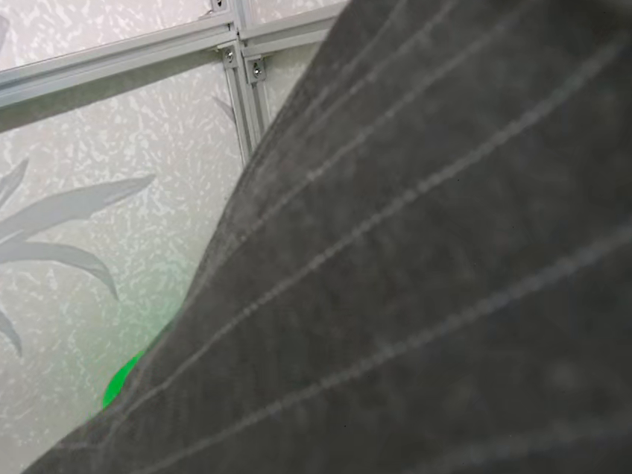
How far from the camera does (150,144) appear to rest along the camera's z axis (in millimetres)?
579

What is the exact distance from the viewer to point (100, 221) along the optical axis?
543mm

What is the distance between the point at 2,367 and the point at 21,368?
0.81 inches

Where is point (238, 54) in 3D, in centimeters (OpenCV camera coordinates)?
(-10.0, -21.1, 61.5)

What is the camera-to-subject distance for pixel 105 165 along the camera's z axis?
53.8 cm

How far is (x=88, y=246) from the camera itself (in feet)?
1.754

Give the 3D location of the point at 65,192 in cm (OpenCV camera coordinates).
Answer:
(-27.6, -4.6, 50.5)

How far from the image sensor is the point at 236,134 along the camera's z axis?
26.57 inches

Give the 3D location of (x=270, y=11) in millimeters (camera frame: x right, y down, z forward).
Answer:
(-59, -252, 604)

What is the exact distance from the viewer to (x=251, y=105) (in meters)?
0.645

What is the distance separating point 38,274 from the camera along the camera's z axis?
0.492m

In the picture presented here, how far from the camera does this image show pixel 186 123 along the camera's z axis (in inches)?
24.13

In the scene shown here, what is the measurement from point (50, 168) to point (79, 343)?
196 millimetres

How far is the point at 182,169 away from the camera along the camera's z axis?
0.618m

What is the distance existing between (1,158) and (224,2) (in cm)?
31.7
